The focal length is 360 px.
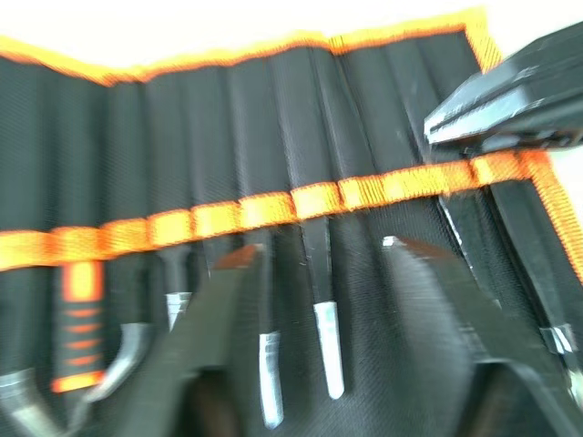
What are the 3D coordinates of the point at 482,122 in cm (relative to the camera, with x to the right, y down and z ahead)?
(5.6, -2.8, 10.5)

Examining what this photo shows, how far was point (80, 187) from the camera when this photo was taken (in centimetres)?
11.4

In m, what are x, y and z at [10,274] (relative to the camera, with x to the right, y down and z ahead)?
(-0.079, 0.016, 0.100)

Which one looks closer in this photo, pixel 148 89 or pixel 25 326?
pixel 25 326

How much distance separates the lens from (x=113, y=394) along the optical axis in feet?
0.335

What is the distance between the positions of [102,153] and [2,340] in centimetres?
6.3

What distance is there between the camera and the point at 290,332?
11.0cm

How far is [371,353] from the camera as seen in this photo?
107 millimetres

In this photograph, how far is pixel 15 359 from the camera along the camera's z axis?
0.095 metres

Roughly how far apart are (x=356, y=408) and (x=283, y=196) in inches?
2.65

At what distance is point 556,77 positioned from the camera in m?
0.095

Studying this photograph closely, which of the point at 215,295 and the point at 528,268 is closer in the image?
the point at 215,295

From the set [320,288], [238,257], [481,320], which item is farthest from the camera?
[320,288]

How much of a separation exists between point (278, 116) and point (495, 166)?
0.075 m

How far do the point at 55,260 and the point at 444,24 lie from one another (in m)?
0.164

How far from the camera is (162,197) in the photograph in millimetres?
115

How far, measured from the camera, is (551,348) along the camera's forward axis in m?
0.104
